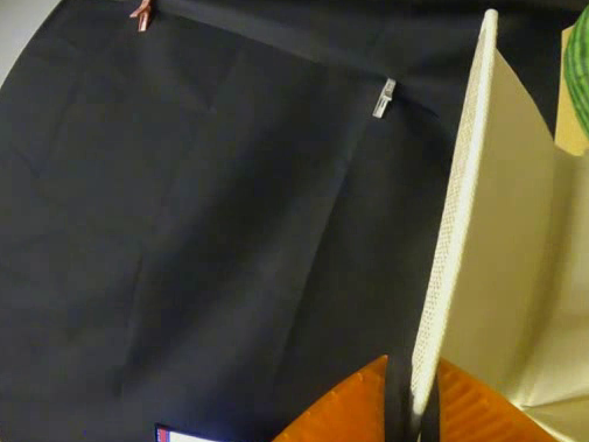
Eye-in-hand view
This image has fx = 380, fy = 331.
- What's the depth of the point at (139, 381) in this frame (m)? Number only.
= 0.863
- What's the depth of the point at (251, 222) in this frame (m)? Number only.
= 0.902
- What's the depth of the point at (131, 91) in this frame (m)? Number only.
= 0.891
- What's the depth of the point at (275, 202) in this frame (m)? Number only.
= 0.909
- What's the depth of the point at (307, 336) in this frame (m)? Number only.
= 0.899
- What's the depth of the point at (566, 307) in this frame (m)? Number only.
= 0.237
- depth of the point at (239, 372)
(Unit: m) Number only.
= 0.884
